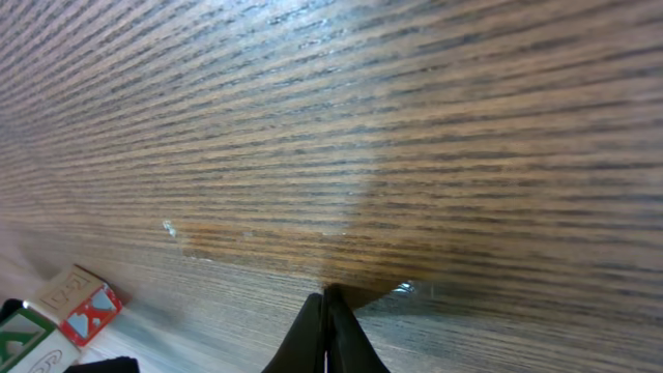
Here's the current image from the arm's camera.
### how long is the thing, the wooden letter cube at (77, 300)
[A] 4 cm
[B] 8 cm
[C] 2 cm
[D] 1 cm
[A] 4 cm

